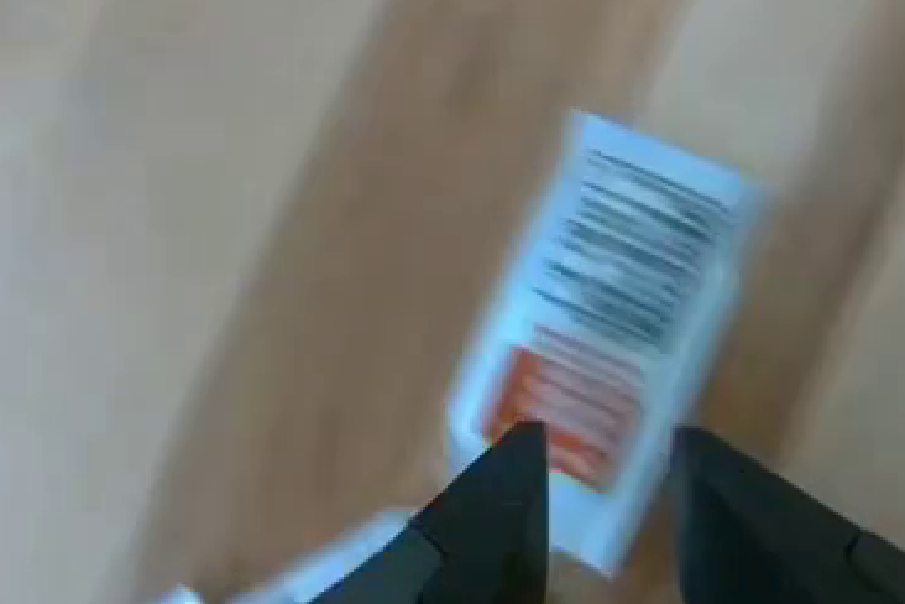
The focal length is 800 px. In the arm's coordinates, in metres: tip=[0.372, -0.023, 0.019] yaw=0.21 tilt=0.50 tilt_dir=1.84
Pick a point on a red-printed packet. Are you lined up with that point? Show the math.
Red-printed packet: at (602, 330)
Going straight down, the gripper lands at: (617, 469)
Gap right in the image ~ -0.003 m
Gap up in the image ~ 0.021 m
Image right, in the arm's axes = (cos(yaw), sin(yaw)) = (cos(0.21), sin(0.21)) = (0.978, 0.208)
Image up, in the arm's axes = (-sin(yaw), cos(yaw)) = (-0.208, 0.978)
Move = gap right * image right + gap up * image up = -0.003 * (0.978, 0.208) + 0.021 * (-0.208, 0.978) = (-0.007, 0.020) m
Target = tip + move = (0.372, -0.023) + (-0.007, 0.020) = (0.365, -0.003) m
Distance to move = sqrt((-0.007)**2 + 0.020**2) = 0.021 m
Lined up (within 0.02 m)? 0.021 >= 0.02, so no
